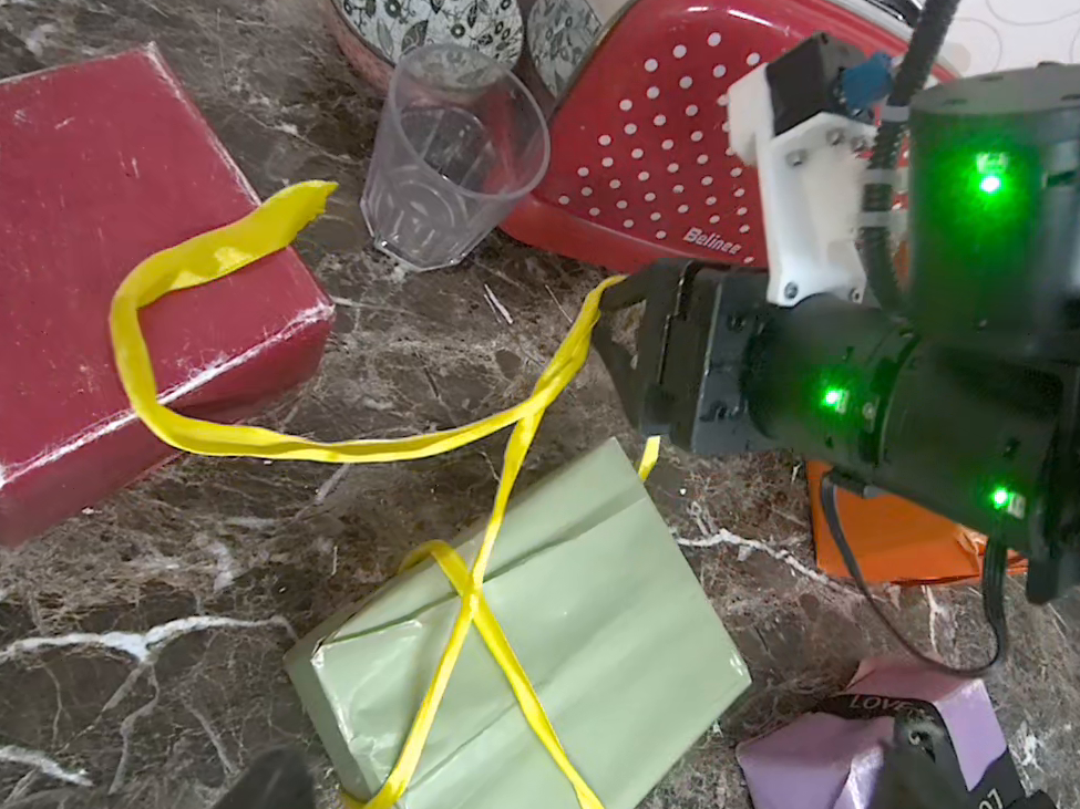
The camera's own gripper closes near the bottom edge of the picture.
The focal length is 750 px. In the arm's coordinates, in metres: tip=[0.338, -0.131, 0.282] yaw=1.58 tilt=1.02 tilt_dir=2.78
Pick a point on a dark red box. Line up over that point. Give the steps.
Dark red box: pixel (18, 260)
Where the gripper would land: (254, 769)
Gap right in the image ≈ -0.115 m
Gap up in the image ≈ 0.151 m
Image right, in the arm's axes = (cos(yaw), sin(yaw)) = (cos(1.58), sin(1.58)) = (-0.009, 1.000)
Image up, in the arm's axes = (-sin(yaw), cos(yaw)) = (-1.000, -0.009)
Move = gap right × image right + gap up × image up = -0.115 × (-0.009, 1.000) + 0.151 × (-1.000, -0.009) = (-0.150, -0.116) m
Target = tip + move = (0.338, -0.131) + (-0.150, -0.116) = (0.188, -0.247) m
Length of the move = √((-0.150)² + (-0.116)²) = 0.190 m
Already lined up (within 0.02 m)? 0.190 ≥ 0.02, so no
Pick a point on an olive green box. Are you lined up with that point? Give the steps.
Olive green box: pixel (573, 605)
Where the gripper would land: (254, 769)
Gap right in the image ≈ 0.113 m
Gap up in the image ≈ 0.060 m
Image right, in the arm's axes = (cos(yaw), sin(yaw)) = (cos(1.58), sin(1.58)) = (-0.009, 1.000)
Image up, in the arm's axes = (-sin(yaw), cos(yaw)) = (-1.000, -0.009)
Move = gap right × image right + gap up × image up = 0.113 × (-0.009, 1.000) + 0.060 × (-1.000, -0.009) = (-0.061, 0.112) m
Target = tip + move = (0.338, -0.131) + (-0.061, 0.112) = (0.277, -0.019) m
Length of the move = √((-0.061)² + 0.112²) = 0.128 m
Lined up (within 0.02 m)? 0.128 ≥ 0.02, so no
